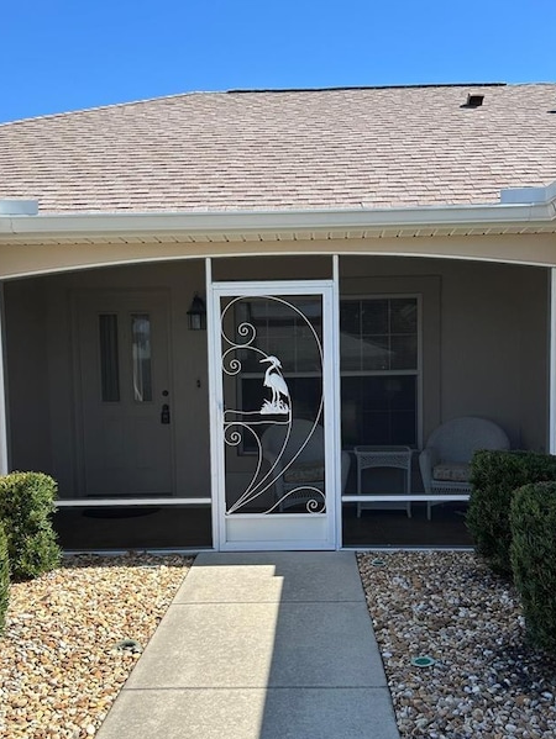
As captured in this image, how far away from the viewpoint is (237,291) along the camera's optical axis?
22.5 feet

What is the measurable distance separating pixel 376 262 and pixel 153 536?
13.5 feet

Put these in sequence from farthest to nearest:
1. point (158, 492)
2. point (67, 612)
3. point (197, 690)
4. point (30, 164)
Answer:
point (158, 492)
point (30, 164)
point (67, 612)
point (197, 690)

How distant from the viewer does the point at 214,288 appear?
6.86 meters

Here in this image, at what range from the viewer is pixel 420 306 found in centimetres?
917

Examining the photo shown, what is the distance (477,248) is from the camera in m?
6.71

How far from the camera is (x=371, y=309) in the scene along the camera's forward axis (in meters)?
8.98

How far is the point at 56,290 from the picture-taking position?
983 cm

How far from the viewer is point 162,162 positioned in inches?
322

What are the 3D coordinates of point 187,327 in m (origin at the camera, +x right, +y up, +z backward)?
(-1.16, 0.53, -9.68)

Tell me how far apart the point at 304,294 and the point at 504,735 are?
429 cm

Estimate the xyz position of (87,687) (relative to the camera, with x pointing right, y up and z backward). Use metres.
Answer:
(-1.06, -1.77, -4.08)

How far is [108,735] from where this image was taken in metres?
3.54

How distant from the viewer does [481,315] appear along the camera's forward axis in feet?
30.6

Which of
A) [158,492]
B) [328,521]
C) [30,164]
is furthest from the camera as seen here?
[158,492]

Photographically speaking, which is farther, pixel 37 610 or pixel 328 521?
pixel 328 521

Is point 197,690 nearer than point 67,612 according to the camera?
Yes

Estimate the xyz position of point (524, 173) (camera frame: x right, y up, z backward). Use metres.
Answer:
(2.38, 1.89, -7.40)

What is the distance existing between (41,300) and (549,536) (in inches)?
297

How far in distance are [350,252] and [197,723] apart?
4.32 m

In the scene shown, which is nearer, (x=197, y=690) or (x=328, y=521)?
(x=197, y=690)

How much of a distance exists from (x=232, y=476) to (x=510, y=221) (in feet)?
11.0

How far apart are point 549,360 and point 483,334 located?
238 centimetres
